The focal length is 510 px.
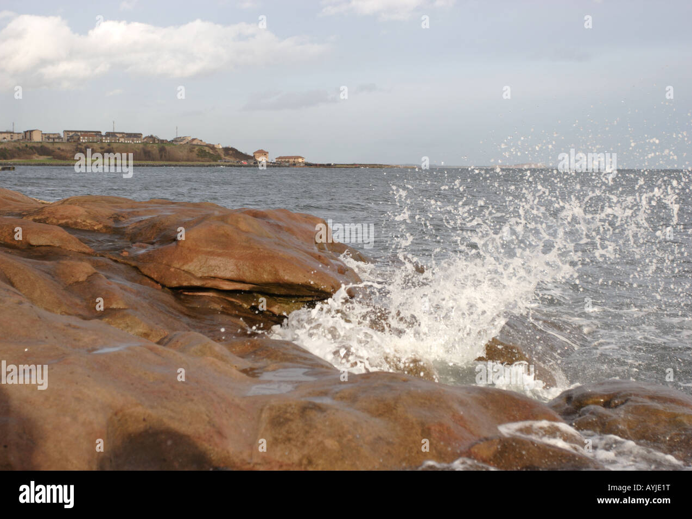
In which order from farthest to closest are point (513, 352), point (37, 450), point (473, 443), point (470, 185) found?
point (470, 185) → point (513, 352) → point (473, 443) → point (37, 450)

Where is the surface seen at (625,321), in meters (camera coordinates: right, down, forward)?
(6.28, 1.40, 11.41)

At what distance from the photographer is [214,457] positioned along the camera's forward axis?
3.19m

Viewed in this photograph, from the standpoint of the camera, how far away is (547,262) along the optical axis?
1550cm

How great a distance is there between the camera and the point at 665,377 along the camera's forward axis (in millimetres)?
8507

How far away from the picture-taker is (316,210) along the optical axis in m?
29.8

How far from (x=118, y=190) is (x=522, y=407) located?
41.6 metres

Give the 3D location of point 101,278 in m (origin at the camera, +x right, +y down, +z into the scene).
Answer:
(-3.35, 0.26, 6.94)

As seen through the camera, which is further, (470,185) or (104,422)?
(470,185)

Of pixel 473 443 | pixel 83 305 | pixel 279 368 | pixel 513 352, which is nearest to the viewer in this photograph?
pixel 473 443

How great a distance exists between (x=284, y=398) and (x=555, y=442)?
2135 mm

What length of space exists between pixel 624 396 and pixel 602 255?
47.1 feet

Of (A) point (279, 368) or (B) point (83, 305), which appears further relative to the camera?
(B) point (83, 305)

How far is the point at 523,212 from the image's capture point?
98.7 ft

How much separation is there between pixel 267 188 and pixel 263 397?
5005 cm

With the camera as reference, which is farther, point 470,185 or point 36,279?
point 470,185

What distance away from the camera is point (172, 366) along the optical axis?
4106 millimetres

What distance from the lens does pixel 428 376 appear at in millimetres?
7077

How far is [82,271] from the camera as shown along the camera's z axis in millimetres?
6928

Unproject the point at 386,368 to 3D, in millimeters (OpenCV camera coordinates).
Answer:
(559, 1513, 7056)

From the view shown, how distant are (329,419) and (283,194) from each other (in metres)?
42.3

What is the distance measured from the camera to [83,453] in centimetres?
298

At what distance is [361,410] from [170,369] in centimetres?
155
